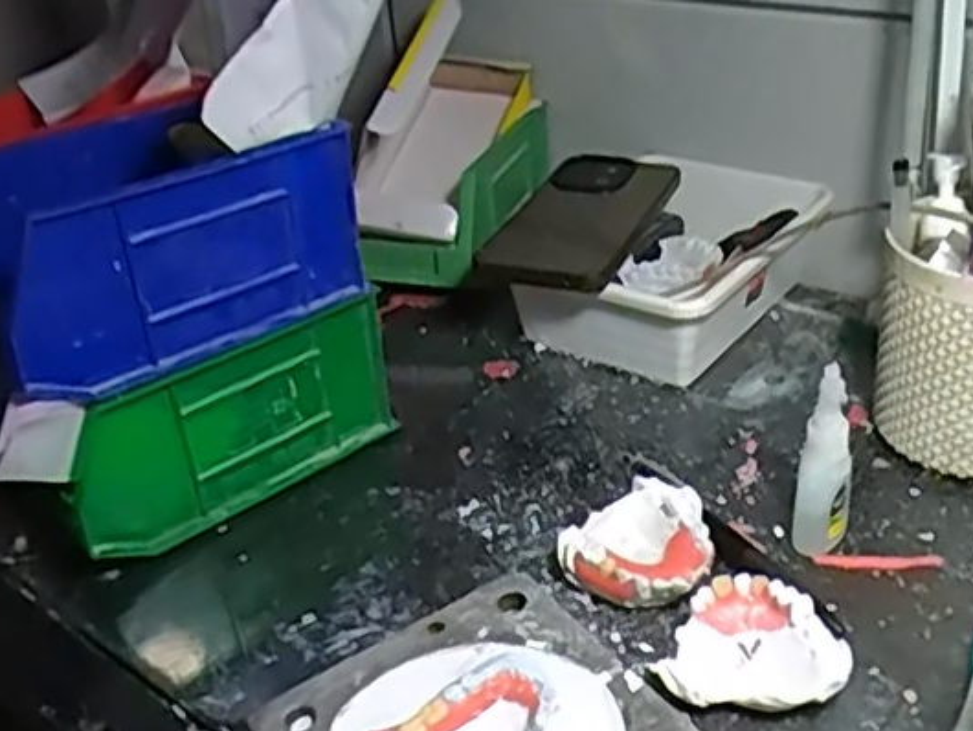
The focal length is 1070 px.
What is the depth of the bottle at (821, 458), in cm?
45.6
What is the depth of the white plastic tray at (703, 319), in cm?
64.8
